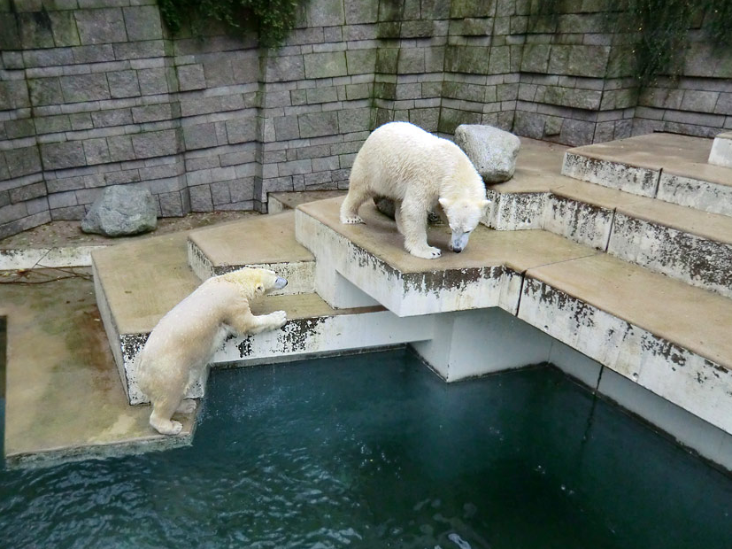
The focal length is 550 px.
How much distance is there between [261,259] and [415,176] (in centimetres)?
183

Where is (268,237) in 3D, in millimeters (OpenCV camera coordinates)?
(-1032, -388, 5835)

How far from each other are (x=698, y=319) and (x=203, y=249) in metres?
4.20

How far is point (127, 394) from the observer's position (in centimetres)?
441

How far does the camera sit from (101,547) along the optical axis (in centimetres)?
330

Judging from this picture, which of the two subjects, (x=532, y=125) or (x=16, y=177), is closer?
(x=16, y=177)

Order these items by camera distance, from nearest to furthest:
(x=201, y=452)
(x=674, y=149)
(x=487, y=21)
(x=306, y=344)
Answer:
(x=201, y=452), (x=306, y=344), (x=674, y=149), (x=487, y=21)

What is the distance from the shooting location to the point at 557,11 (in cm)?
739

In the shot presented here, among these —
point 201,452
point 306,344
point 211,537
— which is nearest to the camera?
point 211,537

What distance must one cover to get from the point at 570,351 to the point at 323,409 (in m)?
2.42

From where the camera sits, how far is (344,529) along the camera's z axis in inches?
141

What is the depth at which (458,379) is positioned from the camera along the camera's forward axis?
5.17m

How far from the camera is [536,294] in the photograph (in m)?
4.01

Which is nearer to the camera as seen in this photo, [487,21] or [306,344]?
[306,344]

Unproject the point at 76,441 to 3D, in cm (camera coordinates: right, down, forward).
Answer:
(-209, 120, 392)

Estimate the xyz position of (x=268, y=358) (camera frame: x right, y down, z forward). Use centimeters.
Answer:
(-90, 77, 508)

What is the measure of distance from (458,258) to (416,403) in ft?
4.67

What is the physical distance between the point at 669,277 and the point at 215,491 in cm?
366

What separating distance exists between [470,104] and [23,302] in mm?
6403

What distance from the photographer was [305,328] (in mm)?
5025

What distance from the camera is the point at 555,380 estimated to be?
17.6 ft

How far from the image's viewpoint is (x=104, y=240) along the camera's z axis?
22.7 feet

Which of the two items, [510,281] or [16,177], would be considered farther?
[16,177]
